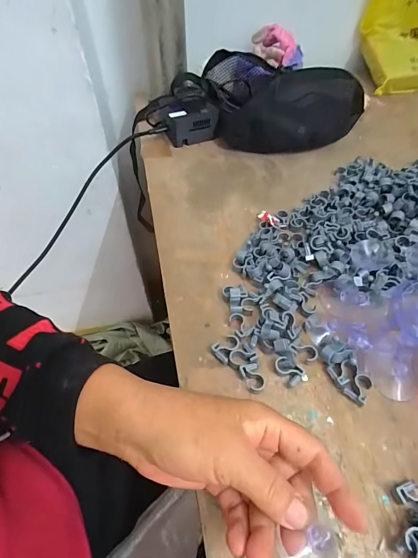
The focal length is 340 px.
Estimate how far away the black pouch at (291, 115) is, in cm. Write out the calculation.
Edge pixels: (218, 124), (364, 101)
True span ≈ 22.7 cm
Span in the image = sqrt((364 - 218)^2 + (124 - 101)^2) = 148 px
Depth = focal length * true span / span in the image = 340 * 22.7 / 148 = 52.1 cm
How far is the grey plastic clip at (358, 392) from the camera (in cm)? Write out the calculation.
Edge pixels: (367, 376), (350, 400)
True span ≈ 2.5 cm
Span in the image = sqrt((367 - 350)^2 + (400 - 376)^2) = 29 px
Depth = focal length * true span / span in the image = 340 * 2.5 / 29 = 29.3 cm
